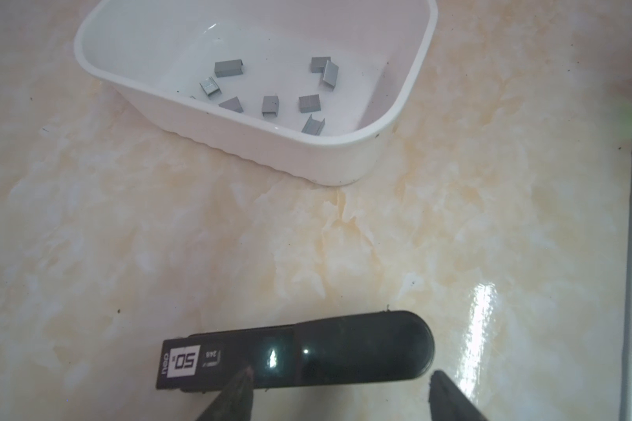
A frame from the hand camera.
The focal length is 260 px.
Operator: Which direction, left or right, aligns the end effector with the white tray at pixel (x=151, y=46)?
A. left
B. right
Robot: A
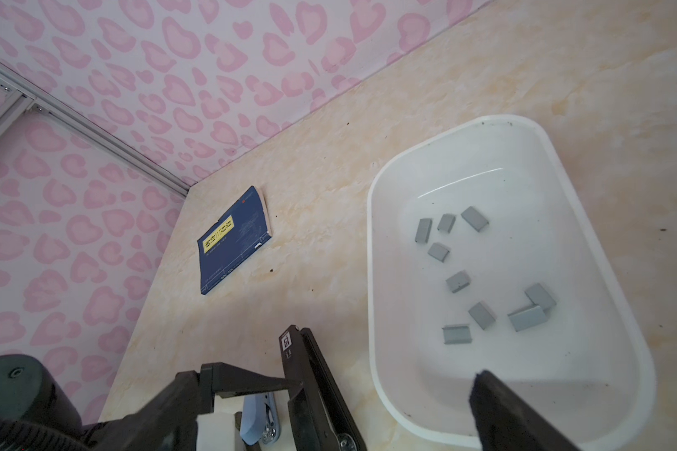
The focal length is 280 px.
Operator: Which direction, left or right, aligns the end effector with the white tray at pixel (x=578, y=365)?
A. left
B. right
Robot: B
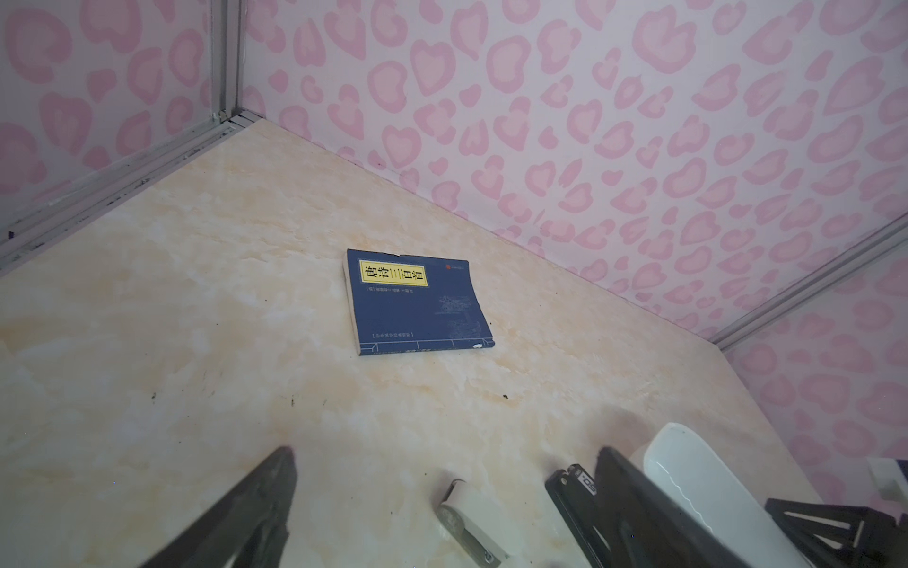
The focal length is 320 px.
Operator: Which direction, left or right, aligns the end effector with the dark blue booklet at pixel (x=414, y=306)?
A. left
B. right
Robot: A
